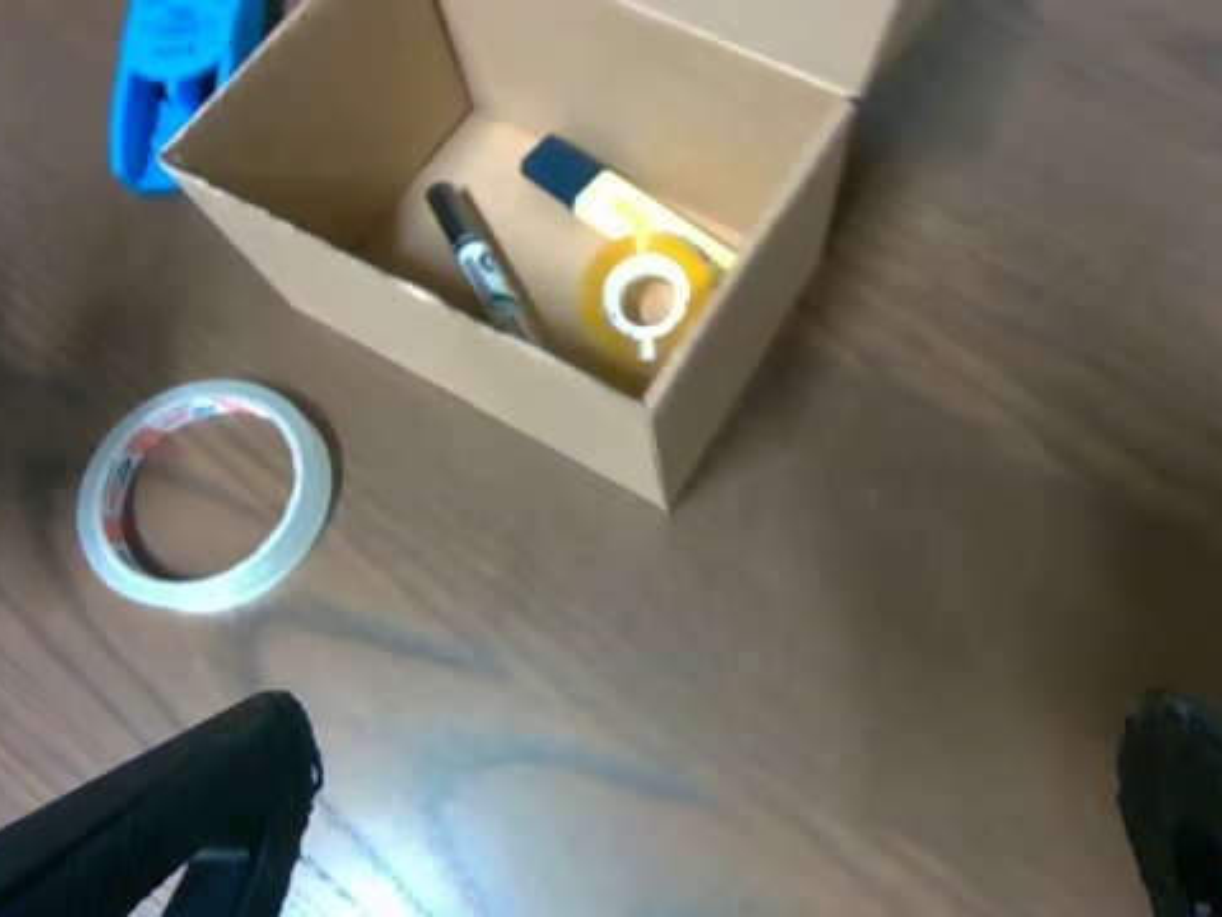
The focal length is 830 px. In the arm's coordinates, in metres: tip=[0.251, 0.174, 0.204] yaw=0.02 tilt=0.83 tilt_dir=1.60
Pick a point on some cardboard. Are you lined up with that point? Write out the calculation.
Cardboard: at (398, 98)
Where the gripper would land if lowered vertically: (717, 787)
Error right in the image ≈ -0.138 m
Error up in the image ≈ 0.270 m
Image right, in the arm's axes = (cos(yaw), sin(yaw)) = (cos(0.02), sin(0.02)) = (1.000, 0.020)
Image up, in the arm's axes = (-sin(yaw), cos(yaw)) = (-0.020, 1.000)
Move = error right × image right + error up × image up = -0.138 × (1.000, 0.020) + 0.270 × (-0.020, 1.000) = (-0.143, 0.267) m
New position = tip + move = (0.251, 0.174) + (-0.143, 0.267) = (0.108, 0.441) m
Length of the move = √((-0.143)² + 0.267²) = 0.303 m
Lined up (within 0.02 m)? 0.303 ≥ 0.02, so no
